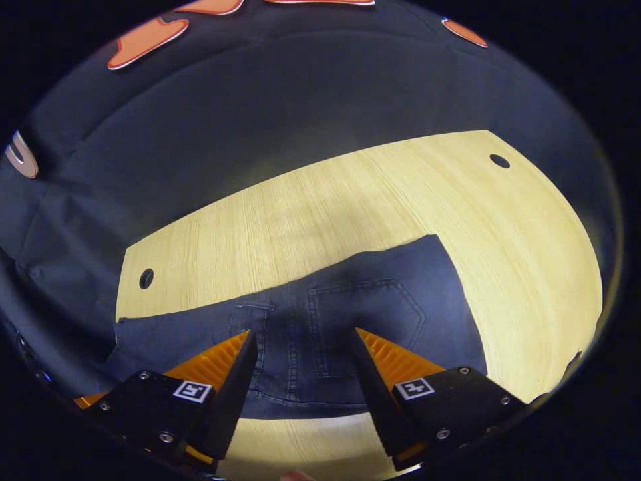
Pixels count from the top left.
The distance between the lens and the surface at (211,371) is 8.2 cm.
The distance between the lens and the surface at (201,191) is 37.2 cm.
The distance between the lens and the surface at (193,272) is 33.9 cm.
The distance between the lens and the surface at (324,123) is 33.1 cm.
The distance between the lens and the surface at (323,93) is 26.6 cm.
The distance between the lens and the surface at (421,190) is 36.0 cm.
